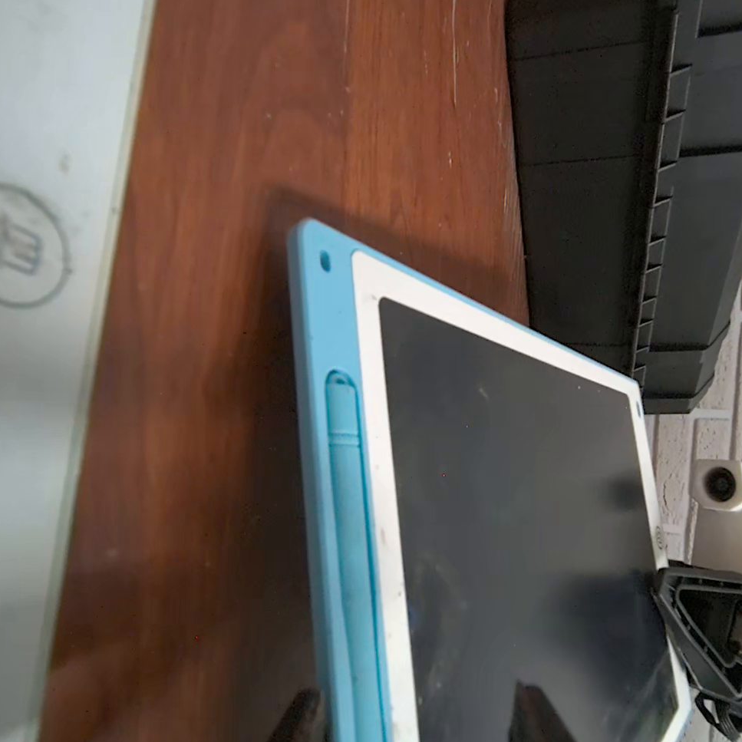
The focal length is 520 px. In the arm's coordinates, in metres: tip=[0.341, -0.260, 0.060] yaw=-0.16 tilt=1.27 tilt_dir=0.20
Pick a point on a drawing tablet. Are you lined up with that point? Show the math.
Drawing tablet: pixel (498, 533)
Spot straight below the gripper: (370, 691)
Offset right in the image ≈ 0.069 m
Offset up in the image ≈ 0.006 m
Image right, in the arm's axes = (cos(yaw), sin(yaw)) = (cos(-0.16), sin(-0.16)) = (0.987, -0.159)
Image up, in the arm's axes = (-sin(yaw), cos(yaw)) = (0.159, 0.987)
Move = offset right × image right + offset up × image up = 0.069 × (0.987, -0.159) + 0.006 × (0.159, 0.987) = (0.069, -0.005) m
New position = tip + move = (0.341, -0.260) + (0.069, -0.005) = (0.410, -0.265) m
Length of the move = √(0.069² + (-0.005)²) = 0.069 m
Lined up (within 0.02 m)? 0.069 ≥ 0.02, so no
